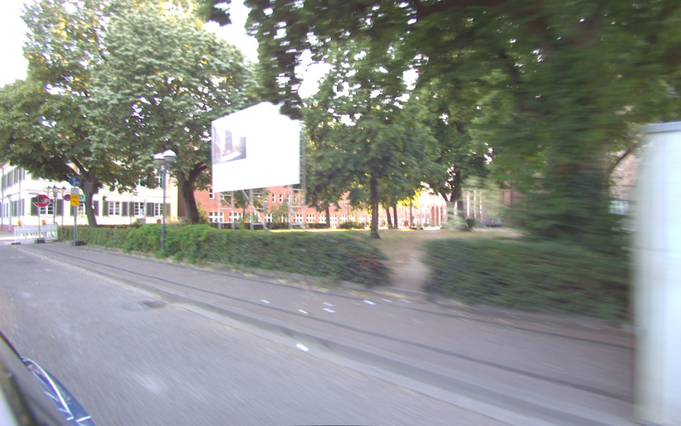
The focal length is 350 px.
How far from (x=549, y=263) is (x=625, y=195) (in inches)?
62.7

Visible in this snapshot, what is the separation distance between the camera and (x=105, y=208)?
37.4 metres

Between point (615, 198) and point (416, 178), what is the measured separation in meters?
15.7

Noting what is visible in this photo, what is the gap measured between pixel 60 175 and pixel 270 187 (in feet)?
59.4

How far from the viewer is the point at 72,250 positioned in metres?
17.0

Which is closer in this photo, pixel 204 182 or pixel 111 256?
pixel 111 256

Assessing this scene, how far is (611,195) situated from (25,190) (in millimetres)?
42930

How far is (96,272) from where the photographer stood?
10.2 m

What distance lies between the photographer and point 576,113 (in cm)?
505

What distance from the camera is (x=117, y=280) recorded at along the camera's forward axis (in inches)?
352

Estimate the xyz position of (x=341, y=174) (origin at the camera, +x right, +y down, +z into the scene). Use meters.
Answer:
(0.28, -1.60, 15.70)

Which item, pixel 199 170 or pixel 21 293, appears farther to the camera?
pixel 199 170

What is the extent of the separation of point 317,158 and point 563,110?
524 inches

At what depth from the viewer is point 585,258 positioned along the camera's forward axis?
4591mm

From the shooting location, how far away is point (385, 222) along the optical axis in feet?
256

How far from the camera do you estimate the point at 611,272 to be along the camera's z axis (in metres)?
4.45

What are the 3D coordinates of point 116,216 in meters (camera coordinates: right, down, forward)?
(-23.77, 0.49, 38.53)

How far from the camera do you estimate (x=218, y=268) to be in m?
10.3

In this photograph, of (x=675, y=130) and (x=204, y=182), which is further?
(x=204, y=182)

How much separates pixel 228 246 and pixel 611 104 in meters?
9.05

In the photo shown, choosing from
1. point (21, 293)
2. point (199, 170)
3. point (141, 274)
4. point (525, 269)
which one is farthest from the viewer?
point (199, 170)

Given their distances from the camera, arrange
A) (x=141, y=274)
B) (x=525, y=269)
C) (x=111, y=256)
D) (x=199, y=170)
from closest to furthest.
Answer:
1. (x=525, y=269)
2. (x=141, y=274)
3. (x=111, y=256)
4. (x=199, y=170)

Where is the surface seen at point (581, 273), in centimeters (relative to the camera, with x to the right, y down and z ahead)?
(322, 78, 462)
